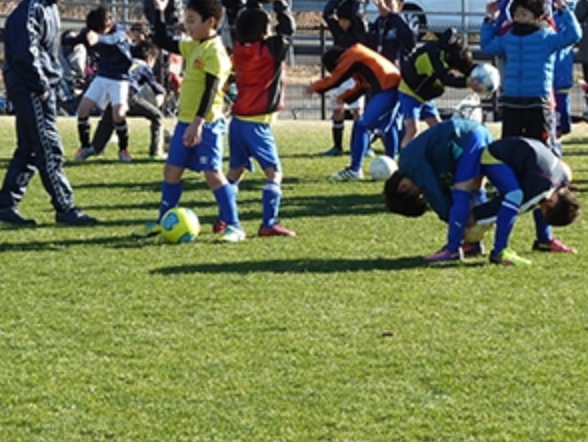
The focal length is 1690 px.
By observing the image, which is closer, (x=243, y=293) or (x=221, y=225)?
(x=243, y=293)

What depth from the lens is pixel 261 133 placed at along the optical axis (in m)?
11.3

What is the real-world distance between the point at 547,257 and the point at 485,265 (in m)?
0.59

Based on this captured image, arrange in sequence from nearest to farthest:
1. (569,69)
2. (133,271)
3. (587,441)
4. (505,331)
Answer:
(587,441)
(505,331)
(133,271)
(569,69)

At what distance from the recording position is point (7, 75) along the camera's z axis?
1219cm

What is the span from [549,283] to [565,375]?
2.25m

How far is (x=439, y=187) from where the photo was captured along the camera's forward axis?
10063 millimetres

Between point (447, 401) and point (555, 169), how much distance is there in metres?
3.19

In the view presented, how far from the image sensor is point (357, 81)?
48.5 ft

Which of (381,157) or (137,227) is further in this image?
(381,157)

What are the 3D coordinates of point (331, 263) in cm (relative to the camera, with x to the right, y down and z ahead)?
(23, 26, 1062)

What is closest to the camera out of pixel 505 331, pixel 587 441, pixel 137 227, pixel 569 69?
pixel 587 441

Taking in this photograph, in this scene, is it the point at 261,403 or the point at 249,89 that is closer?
the point at 261,403

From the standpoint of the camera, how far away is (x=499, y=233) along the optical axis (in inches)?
400

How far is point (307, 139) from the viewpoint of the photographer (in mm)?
19562

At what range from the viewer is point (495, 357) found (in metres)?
7.93

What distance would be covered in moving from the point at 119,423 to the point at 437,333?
2104 millimetres

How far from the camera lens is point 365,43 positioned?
16561 millimetres

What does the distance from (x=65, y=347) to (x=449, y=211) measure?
2.91m

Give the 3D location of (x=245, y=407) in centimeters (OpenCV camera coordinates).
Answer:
(-20, 78, 714)

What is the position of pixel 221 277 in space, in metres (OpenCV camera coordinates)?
(-0.43, 0.33, 10.11)

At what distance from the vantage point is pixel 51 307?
9297 mm

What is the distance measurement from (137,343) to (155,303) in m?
1.01
